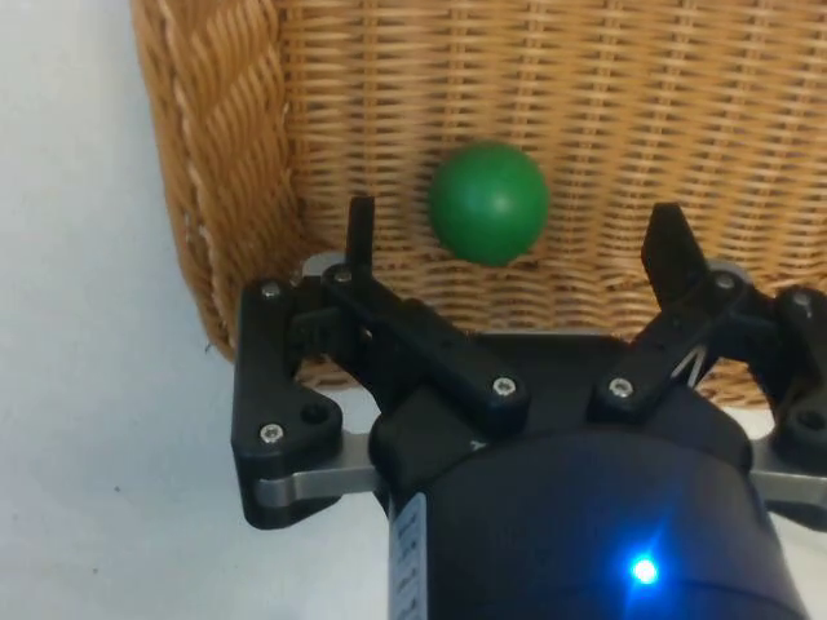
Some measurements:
camera to the ball distance pls
Use a full sentence.
Answer:
Looking through the camera, the ball is about 27.1 cm away.
For a 9 cm opening, is the ball narrow enough?
Answer:
yep
